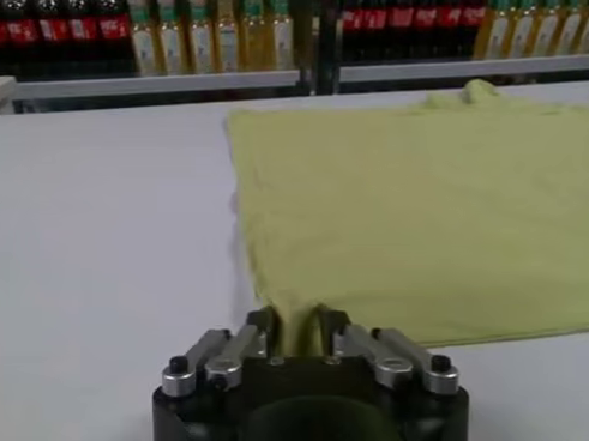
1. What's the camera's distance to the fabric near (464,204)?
35.1cm
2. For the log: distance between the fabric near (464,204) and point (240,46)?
87.3cm
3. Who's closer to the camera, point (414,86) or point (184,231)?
point (184,231)
